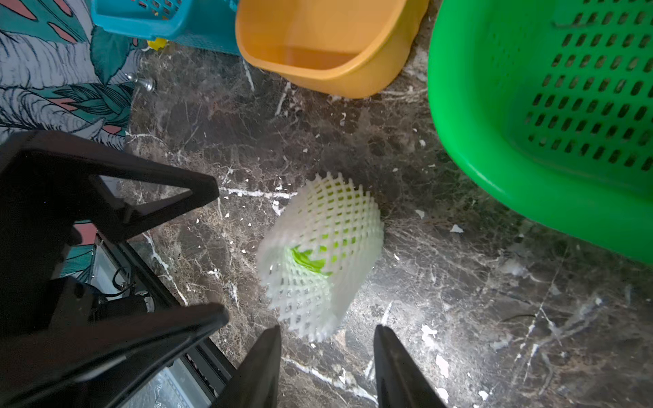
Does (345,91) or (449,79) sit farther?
(345,91)

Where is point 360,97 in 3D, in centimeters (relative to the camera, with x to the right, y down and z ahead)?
(3.3, -9.3, 20.4)

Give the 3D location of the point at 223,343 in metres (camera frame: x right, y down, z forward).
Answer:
(-0.134, 0.168, 0.308)

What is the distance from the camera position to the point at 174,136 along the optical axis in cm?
38.7

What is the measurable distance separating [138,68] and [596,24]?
0.651m

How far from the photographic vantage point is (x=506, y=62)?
5.36 inches

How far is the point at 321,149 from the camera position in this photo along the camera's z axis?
9.42 inches

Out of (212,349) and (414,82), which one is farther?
(212,349)

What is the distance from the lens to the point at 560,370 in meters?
0.144

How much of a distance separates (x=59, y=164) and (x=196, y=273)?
266 millimetres

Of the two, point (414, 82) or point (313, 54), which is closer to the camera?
point (414, 82)

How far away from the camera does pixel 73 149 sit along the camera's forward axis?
0.371 ft

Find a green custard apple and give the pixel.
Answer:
(307, 259)

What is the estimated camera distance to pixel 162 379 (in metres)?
0.372

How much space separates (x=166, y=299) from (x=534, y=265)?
18.59 inches

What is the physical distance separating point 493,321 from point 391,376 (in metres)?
0.137

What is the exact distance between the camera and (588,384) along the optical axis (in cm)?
13.7

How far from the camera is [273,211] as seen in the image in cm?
27.0
